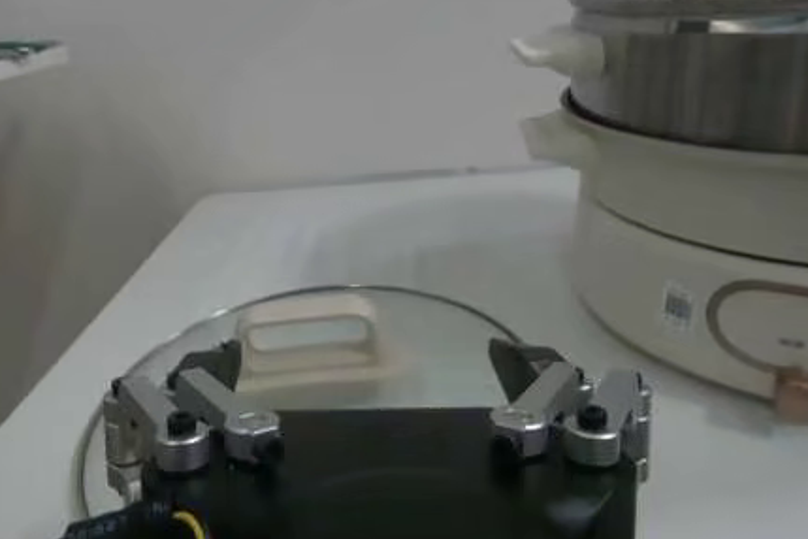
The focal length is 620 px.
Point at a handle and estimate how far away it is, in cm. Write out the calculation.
Position in the image: (565, 51)
Edges: (515, 51), (603, 51)
Apparent size = 603 - 515 = 88 px
True size ≈ 5.2 cm
Distance = focal length * true size / apparent size = 620 * 5.2 / 88 = 36.6 cm
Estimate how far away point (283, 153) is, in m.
0.784
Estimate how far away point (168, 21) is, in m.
0.742
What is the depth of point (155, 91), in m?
0.774
